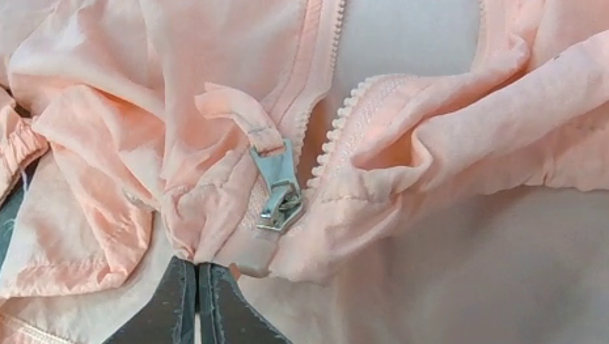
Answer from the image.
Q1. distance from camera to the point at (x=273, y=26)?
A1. About 251 millimetres.

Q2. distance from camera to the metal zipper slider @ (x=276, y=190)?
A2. About 137 millimetres.

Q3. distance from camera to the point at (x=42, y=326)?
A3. About 240 millimetres.

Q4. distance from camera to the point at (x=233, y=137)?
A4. About 158 millimetres.

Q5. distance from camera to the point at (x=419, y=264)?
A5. About 185 millimetres.

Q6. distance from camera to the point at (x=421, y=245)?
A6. About 188 millimetres.

